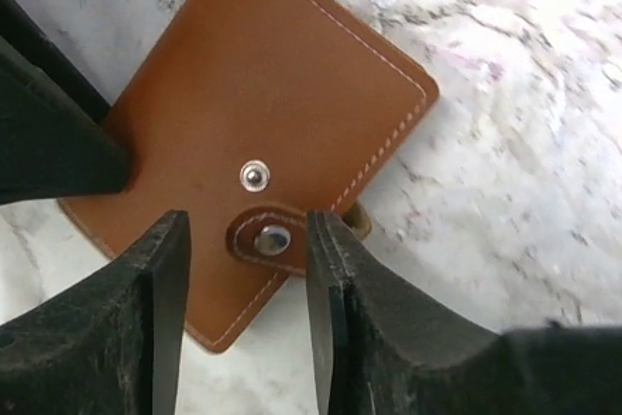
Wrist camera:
end effector tip to the brown leather card holder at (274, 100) distance:
4 cm
